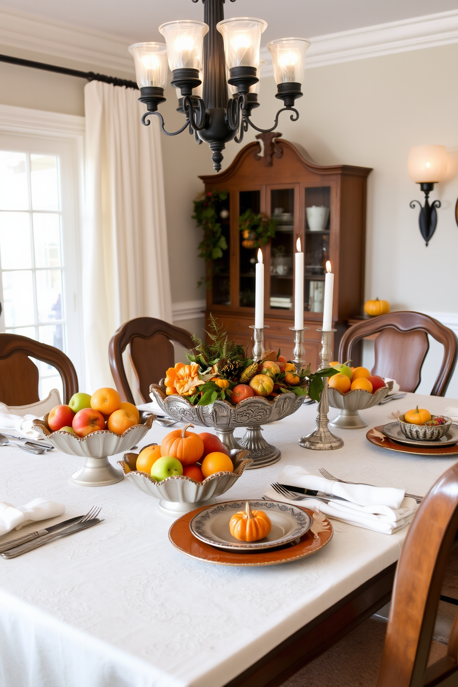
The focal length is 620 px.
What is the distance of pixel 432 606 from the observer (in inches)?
31.8

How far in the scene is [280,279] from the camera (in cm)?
417

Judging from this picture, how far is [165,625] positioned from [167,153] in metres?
4.05

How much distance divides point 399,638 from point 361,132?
12.1ft

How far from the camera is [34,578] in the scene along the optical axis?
3.17 feet

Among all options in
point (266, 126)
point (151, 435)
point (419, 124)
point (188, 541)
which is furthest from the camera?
point (266, 126)

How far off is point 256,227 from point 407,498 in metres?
3.12

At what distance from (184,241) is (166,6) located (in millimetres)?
1692

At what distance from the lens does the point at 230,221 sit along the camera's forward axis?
14.1 ft

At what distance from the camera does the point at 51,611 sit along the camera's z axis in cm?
86

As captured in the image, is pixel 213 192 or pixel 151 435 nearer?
pixel 151 435

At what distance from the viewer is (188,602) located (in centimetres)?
89

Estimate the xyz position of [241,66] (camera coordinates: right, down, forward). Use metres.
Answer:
(0.03, -0.77, 1.71)

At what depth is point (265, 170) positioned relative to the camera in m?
4.10

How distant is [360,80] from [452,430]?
2945 millimetres

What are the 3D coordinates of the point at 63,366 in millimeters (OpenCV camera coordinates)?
(-571, 80, 2125)

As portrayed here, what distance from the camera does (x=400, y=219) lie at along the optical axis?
12.7 ft

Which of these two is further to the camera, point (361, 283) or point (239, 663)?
point (361, 283)

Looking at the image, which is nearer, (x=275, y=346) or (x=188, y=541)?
(x=188, y=541)

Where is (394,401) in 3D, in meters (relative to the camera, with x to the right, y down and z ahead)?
(0.58, 0.20, 2.16)

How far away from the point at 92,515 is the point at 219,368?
45 cm

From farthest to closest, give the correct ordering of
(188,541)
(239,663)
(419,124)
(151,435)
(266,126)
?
(266,126), (419,124), (151,435), (188,541), (239,663)

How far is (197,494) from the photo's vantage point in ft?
3.78
